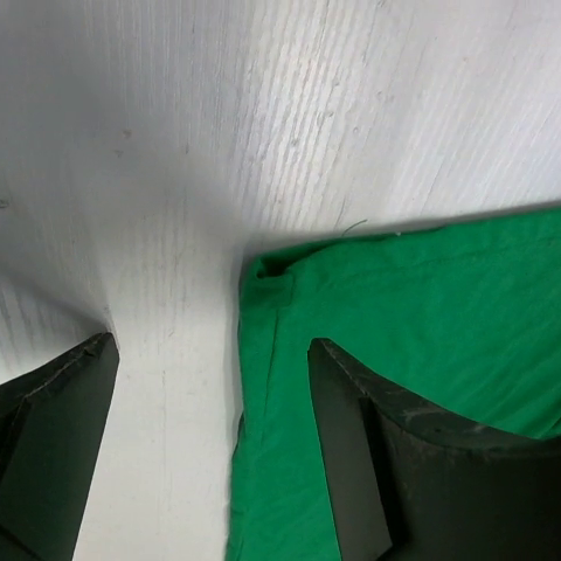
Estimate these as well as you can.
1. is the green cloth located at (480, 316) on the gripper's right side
yes
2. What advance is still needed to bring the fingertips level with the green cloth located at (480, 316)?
0.042 m
